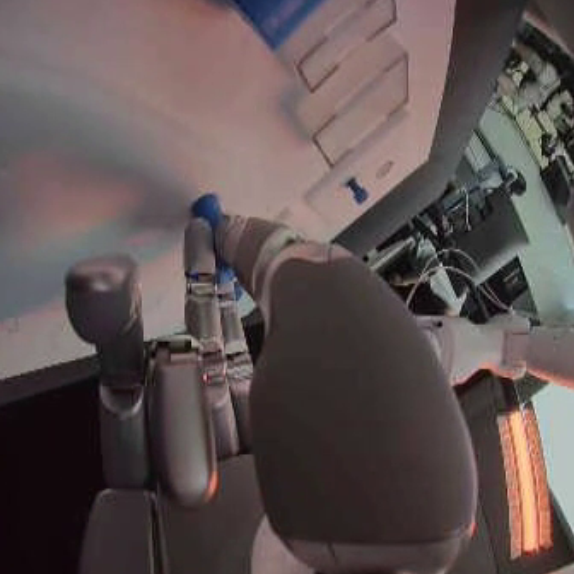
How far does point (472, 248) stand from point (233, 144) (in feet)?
5.298

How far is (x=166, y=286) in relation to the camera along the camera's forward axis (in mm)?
182

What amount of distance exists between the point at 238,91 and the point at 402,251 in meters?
1.828

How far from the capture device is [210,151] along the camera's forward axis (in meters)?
0.110

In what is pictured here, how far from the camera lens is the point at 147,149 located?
0.086m

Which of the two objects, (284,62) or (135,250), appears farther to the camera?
(135,250)

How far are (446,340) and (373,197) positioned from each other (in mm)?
241

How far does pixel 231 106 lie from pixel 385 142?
0.148 m

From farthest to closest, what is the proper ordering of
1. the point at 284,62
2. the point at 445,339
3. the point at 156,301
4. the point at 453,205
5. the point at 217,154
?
the point at 453,205 → the point at 445,339 → the point at 156,301 → the point at 217,154 → the point at 284,62

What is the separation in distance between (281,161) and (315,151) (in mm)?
29

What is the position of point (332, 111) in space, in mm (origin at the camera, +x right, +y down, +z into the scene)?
(25, -76, 112)

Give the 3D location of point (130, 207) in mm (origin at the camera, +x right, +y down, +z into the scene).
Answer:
(-81, -35, 101)

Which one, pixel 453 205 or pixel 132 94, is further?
pixel 453 205

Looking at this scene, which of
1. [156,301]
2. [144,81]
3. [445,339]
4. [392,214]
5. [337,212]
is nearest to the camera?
[144,81]

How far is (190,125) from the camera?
9.2 centimetres

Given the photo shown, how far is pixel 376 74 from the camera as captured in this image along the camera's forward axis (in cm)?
10.1

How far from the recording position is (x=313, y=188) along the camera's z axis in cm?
19.8

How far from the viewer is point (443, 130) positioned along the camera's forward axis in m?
0.240

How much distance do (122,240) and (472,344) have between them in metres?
0.520

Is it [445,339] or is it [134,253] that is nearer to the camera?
[134,253]

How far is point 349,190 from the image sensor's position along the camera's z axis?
0.228 meters

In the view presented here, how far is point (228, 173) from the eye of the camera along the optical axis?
131 millimetres

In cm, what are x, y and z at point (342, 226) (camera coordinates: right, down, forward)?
(8.2, -7.2, 33.4)
